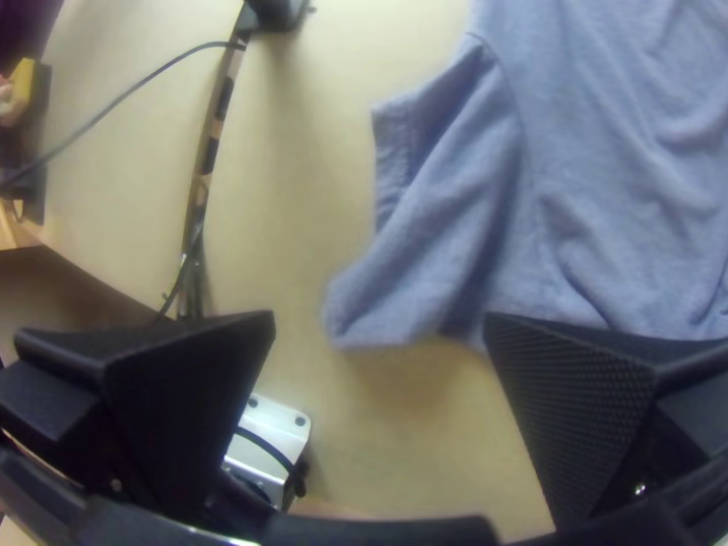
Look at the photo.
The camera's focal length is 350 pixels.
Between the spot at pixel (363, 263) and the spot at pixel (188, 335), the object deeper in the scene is the spot at pixel (363, 263).
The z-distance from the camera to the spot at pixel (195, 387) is 67 millimeters.
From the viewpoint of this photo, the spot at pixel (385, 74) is 195 millimeters away.
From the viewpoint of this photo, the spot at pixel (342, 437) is 246 millimeters away.
